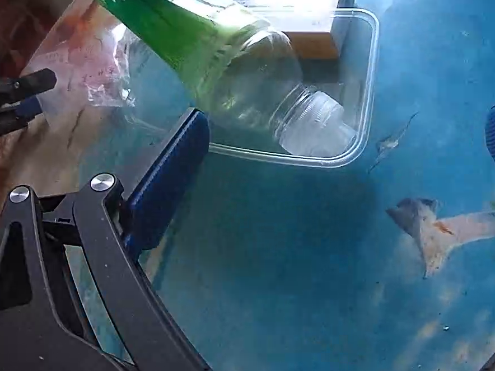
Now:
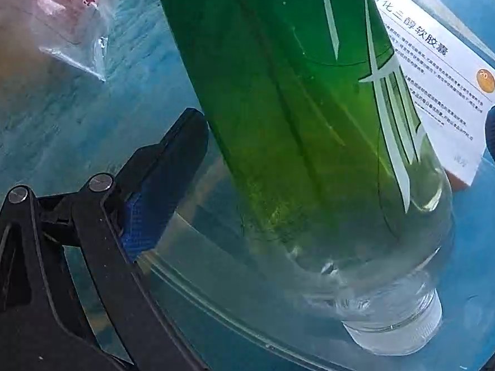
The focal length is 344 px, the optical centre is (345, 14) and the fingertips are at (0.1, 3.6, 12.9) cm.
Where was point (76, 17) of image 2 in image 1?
[110, 86]
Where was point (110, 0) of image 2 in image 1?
[123, 69]
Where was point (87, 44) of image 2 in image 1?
[120, 95]
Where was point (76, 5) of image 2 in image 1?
[107, 80]
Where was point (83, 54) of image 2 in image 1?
[120, 100]
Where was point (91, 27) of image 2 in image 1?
[119, 86]
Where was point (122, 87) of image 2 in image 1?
[146, 105]
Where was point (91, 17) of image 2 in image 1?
[117, 82]
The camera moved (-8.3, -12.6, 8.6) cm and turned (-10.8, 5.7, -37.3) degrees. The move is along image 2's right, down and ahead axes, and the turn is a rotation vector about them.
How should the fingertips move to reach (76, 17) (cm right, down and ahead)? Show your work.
Same point in image 1: (110, 86)
Lens distortion: too large to triangulate
Estimated depth ≈ 14.5 cm
Right of the camera ≈ -14.6 cm
Down from the camera ≈ 0.2 cm
From the fingertips = (right, down, depth) − fingertips = (-14.6, 0.2, 14.5) − (0.1, 3.6, 12.9) = (-14.7, -3.4, 1.6) cm
Between the fingers? no
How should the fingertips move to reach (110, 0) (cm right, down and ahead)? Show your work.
Same point in image 1: (123, 69)
Lens distortion: too large to triangulate
Estimated depth ≈ 16.2 cm
Right of the camera ≈ -13.3 cm
Down from the camera ≈ -0.8 cm
From the fingertips = (right, down, depth) − fingertips = (-13.3, -0.8, 16.2) − (0.1, 3.6, 12.9) = (-13.4, -4.4, 3.3) cm
Between the fingers? no
